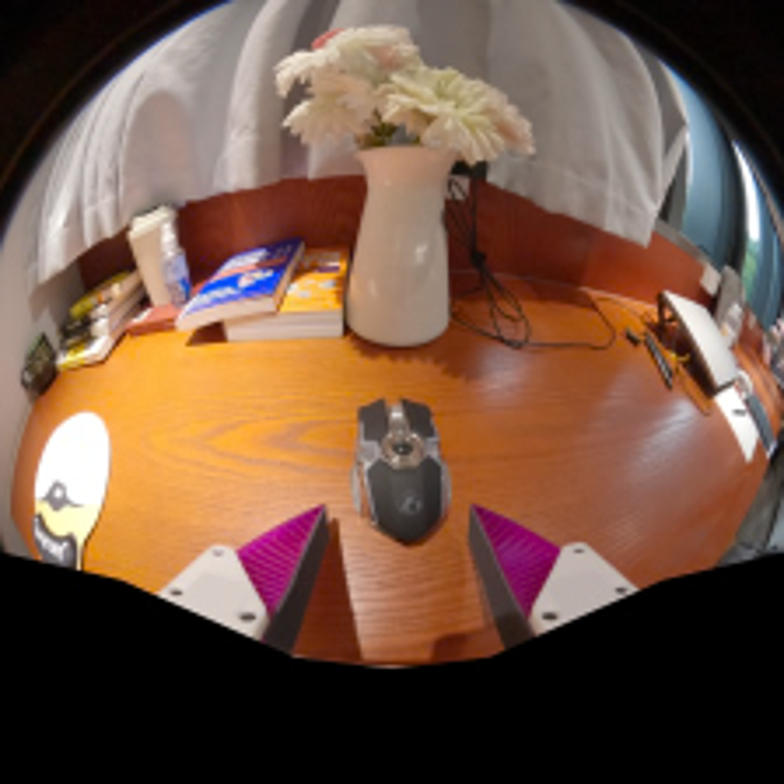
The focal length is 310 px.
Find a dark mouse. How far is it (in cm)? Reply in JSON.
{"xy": [400, 474], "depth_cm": 19.4}
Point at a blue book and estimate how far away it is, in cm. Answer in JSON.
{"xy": [253, 281], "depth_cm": 34.3}
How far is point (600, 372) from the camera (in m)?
0.34
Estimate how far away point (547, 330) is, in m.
0.40
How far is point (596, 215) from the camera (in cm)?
31.4
